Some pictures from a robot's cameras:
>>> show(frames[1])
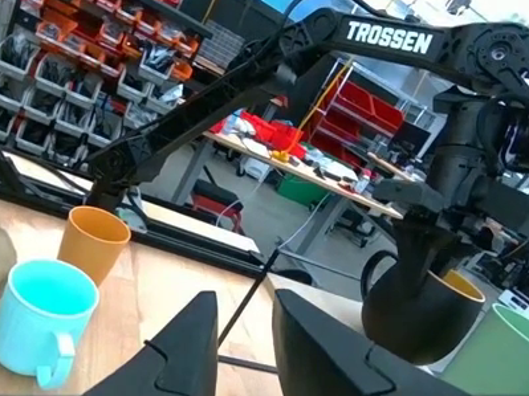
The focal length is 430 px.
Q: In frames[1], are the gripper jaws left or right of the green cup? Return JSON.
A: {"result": "left"}
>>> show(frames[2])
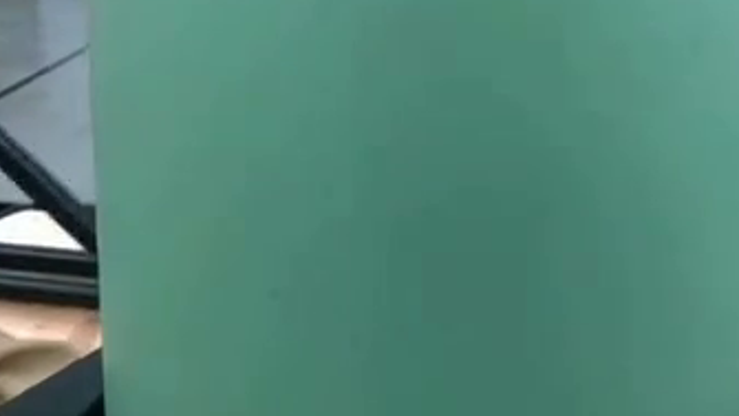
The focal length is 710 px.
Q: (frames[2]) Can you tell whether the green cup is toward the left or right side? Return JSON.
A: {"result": "right"}
